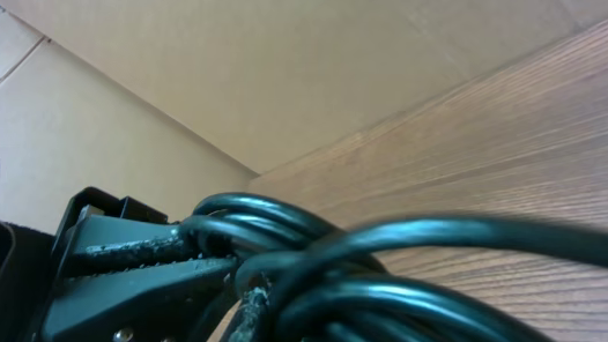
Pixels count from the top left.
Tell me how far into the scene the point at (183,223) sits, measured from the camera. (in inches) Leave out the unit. 5.4
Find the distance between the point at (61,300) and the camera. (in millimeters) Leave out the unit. 137
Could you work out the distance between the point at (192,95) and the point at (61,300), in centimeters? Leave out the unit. 75.9
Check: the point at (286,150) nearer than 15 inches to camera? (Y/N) N
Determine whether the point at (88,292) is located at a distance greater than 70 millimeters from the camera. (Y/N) Y
